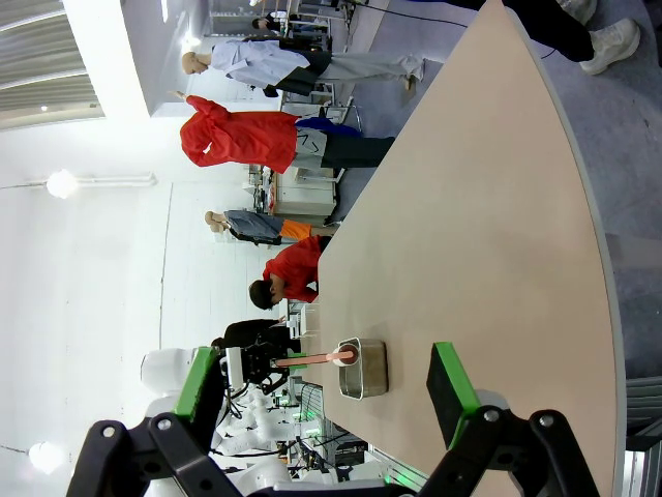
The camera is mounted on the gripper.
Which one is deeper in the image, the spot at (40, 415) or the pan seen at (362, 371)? The spot at (40, 415).
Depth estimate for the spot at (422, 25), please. About 7.7 ft.
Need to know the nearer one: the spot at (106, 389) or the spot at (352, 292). The spot at (352, 292).
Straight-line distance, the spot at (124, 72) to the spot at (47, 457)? About 15.4 ft.
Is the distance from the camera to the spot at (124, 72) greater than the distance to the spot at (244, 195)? No.
